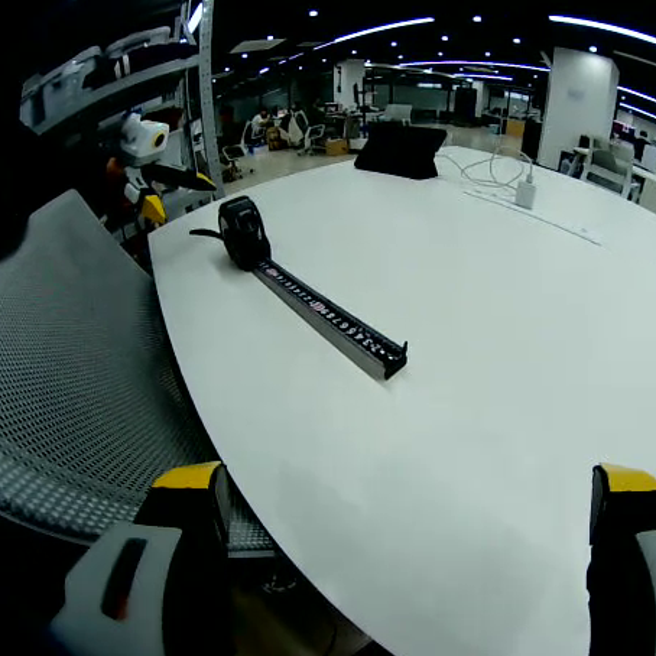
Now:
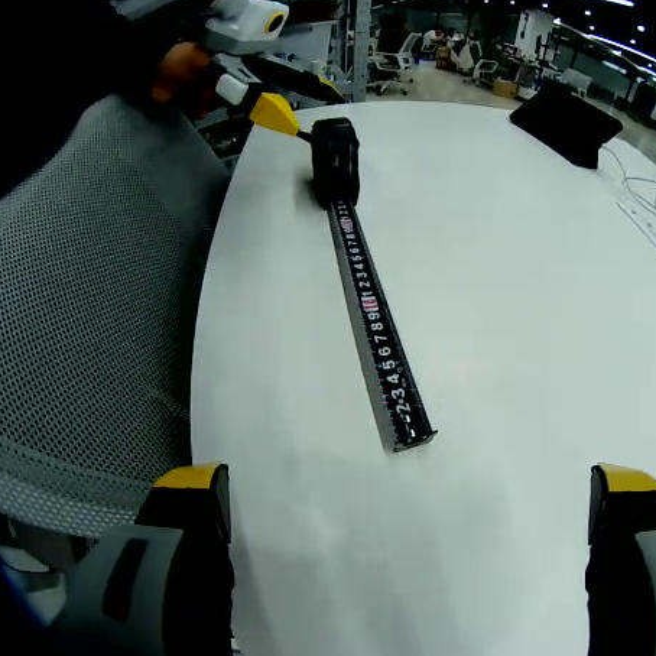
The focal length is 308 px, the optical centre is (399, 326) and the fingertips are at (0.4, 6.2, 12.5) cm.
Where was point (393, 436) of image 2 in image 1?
[380, 368]
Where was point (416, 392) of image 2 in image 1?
[382, 336]
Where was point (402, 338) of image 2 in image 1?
[354, 315]
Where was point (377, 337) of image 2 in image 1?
[334, 320]
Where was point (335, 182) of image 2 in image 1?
[251, 246]
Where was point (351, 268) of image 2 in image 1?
[292, 294]
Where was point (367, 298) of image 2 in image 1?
[314, 304]
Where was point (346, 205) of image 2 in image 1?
[264, 262]
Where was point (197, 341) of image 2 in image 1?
[188, 382]
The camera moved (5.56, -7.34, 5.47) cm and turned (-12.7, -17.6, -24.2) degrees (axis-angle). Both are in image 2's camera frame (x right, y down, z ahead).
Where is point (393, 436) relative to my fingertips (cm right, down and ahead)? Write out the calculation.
Match in image 1: (380, 368)
Lens distortion: small
Corrected for the turn = (380, 368) rotated by (12.7, 17.6, 24.2) degrees = (472, 310)
Disparity in y = 310 - 436 = -126 px
Pixels from centre = 310 - 326 = -16 px
Depth = (focal length * move down - pixels from centre * move ahead) / disparity = (308 * (-7.34) - (-16) * 5.47) / (-126) = (-2260.72 - (-87.52)) / (-126) = -2173.2 / (-126) = 17.2 cm
Right of the camera ≈ -0.3 cm
Down from the camera ≈ 6.4 cm
From the fingertips = (right, down, depth) - fingertips = (-0.3, 6.4, 17.2) - (0.4, 6.2, 12.5) = (-0.7, 0.2, 4.7) cm
Between the fingers? no
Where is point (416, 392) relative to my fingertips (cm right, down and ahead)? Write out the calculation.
Match in image 1: (382, 336)
Lens distortion: small
Corrected for the turn = (382, 336) rotated by (12.7, 17.6, 24.2) degrees = (488, 280)
Disparity in y = 280 - 392 = -112 px
Pixels from centre = 280 - 326 = -46 px
Depth = (focal length * move down - pixels from centre * move ahead) / disparity = (308 * (-7.34) - (-46) * 5.47) / (-112) = (-2260.72 - (-251.62)) / (-112) = -2009.1 / (-112) = 17.9 cm
Right of the camera = (x - centre x) * depth / focal length = (416 - 399) * 17.9 / 308 = 1.0 cm
Down from the camera = (y - centre y) * depth / focal length = (392 - 326) * 17.9 / 308 = 3.8 cm
From the fingertips = (right, down, depth) - fingertips = (1.0, 3.8, 17.9) - (0.4, 6.2, 12.5) = (0.6, -2.4, 5.4) cm
Between the fingers? no
